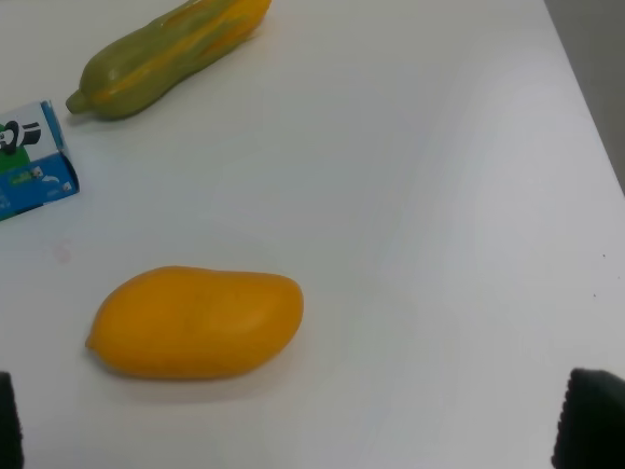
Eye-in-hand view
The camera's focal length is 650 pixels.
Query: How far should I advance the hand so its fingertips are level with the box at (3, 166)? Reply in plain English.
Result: The box at (3, 166): 33.4 centimetres.
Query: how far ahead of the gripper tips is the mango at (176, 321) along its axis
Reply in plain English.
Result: Approximately 21.2 centimetres.
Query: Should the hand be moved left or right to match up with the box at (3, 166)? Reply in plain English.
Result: I'm going with left.
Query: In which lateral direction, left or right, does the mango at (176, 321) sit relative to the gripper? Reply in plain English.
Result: Should be left.
